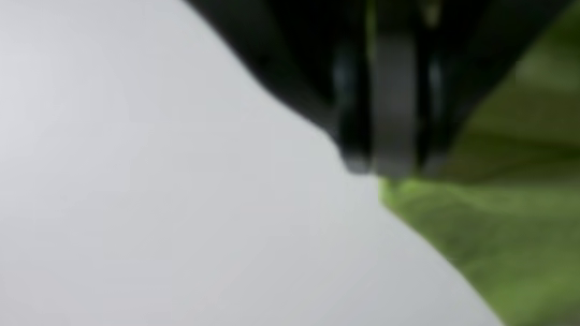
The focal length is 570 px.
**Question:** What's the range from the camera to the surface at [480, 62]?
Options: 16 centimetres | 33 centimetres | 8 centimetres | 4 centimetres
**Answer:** 8 centimetres

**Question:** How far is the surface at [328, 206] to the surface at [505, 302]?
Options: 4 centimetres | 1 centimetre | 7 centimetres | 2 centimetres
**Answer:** 7 centimetres

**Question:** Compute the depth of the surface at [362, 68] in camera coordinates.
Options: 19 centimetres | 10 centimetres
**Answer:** 10 centimetres

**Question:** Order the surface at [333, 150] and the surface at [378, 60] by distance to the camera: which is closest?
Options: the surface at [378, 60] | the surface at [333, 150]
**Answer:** the surface at [378, 60]

